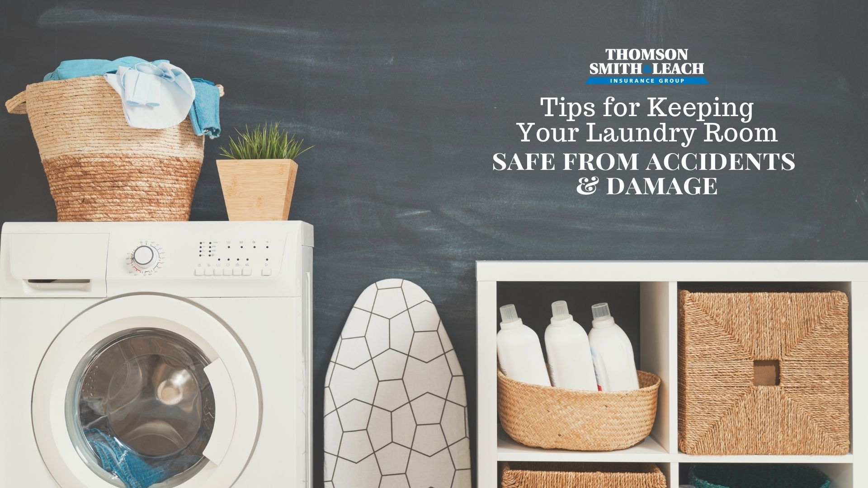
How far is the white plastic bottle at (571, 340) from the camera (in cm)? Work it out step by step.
Edges: (559, 300), (577, 390)
Real size ≈ 21.6 cm
Size in pixels = √((577 - 559)² + (390 - 300)²) = 92 px
Focal length ≈ 620 px
Depth = focal length × real size / size in pixels = 620 × 21.6 / 92 = 145.6 cm
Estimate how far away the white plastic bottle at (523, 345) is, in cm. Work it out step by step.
Edges: (506, 304), (528, 383)
Real size ≈ 19.4 cm
Size in pixels = √((528 - 506)² + (383 - 304)²) = 82 px
Depth = focal length × real size / size in pixels = 620 × 19.4 / 82 = 146.7 cm
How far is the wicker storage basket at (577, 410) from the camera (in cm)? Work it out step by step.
Edges: (498, 410), (656, 411)
Real size ≈ 36.4 cm
Size in pixels = √((656 - 498)² + (411 - 410)²) = 158 px
Depth = focal length × real size / size in pixels = 620 × 36.4 / 158 = 142.8 cm
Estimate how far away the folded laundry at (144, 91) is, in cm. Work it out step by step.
Edges: (106, 81), (192, 82)
Real size ≈ 19.9 cm
Size in pixels = √((192 - 106)² + (82 - 81)²) = 86 px
Depth = focal length × real size / size in pixels = 620 × 19.9 / 86 = 143.5 cm
